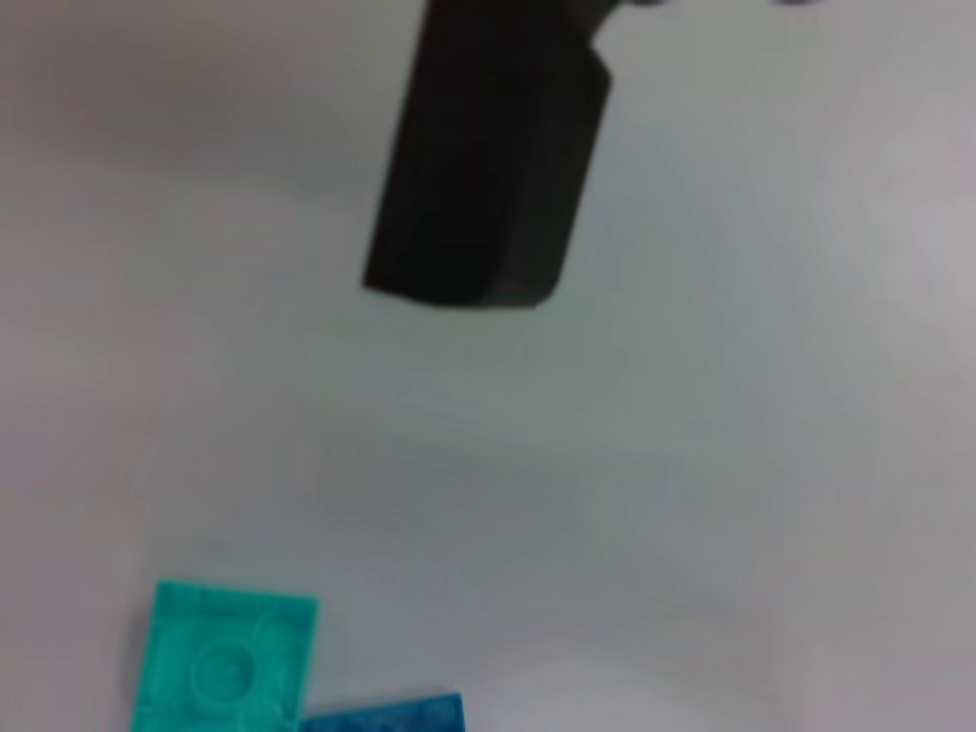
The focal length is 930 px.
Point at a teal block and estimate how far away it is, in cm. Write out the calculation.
Location: (229, 662)
Edges: (143, 654), (307, 674)
Span in the image = sqrt((307 - 143)**2 + (674 - 654)**2) = 165 px
Actual span ~ 3.2 cm
Distance = focal length * actual span / span in the image = 930 * 3.2 / 165 = 18.0 cm
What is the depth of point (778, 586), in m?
0.204
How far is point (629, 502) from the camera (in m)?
0.206
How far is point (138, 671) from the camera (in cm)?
18.9
